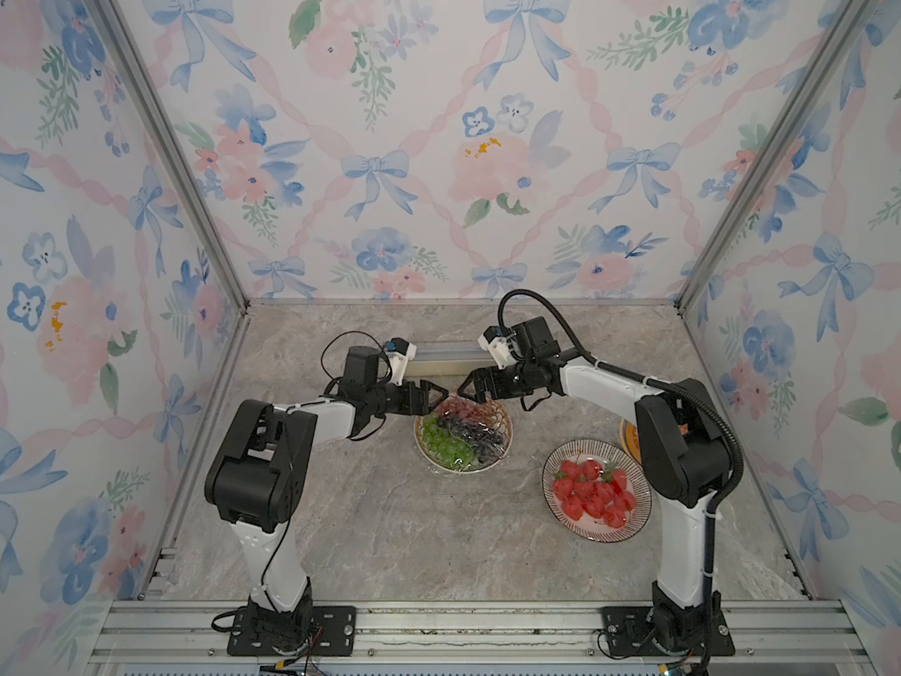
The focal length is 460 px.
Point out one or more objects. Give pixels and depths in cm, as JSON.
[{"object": "plate of red strawberries", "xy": [597, 490], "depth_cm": 87.1}]
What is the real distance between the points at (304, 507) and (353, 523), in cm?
10.2
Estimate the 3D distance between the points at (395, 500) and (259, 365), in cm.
47.4
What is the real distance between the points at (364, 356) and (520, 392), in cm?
30.5
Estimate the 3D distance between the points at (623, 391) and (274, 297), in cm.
97.0
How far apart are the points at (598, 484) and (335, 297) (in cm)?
80.2
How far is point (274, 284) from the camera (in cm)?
123.5
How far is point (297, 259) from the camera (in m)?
1.169
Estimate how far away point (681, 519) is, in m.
0.581
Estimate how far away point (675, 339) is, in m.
1.164
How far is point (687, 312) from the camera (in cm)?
126.9
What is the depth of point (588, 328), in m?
1.185
